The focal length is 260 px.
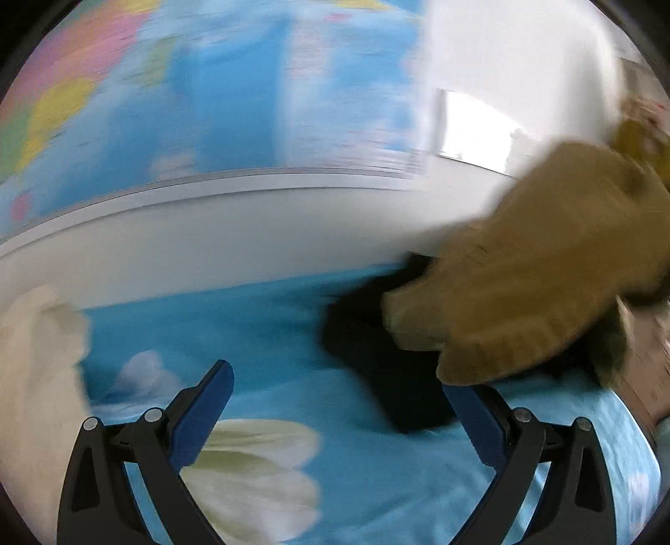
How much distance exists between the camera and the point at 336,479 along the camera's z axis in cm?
15.5

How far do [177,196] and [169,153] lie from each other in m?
0.049

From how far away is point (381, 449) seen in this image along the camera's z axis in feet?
0.582

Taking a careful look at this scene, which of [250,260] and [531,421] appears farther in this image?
[250,260]

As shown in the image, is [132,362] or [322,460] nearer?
[322,460]

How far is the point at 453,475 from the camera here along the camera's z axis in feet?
0.504

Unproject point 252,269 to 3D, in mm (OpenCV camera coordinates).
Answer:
(-105, -25, 318)

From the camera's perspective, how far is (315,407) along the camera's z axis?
206 mm

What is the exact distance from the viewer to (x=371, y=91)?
0.239m

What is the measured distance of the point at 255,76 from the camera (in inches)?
7.36

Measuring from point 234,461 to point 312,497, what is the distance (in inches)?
2.52

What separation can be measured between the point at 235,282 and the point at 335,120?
232 millimetres

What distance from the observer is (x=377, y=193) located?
0.326 meters

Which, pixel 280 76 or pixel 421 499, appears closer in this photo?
pixel 421 499

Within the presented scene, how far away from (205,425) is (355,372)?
17.7 cm

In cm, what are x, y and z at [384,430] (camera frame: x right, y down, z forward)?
(4.1, 11.8, 19.1)

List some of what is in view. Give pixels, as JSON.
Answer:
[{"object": "black garment", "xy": [377, 369]}]

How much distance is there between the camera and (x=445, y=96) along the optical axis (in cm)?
27.0
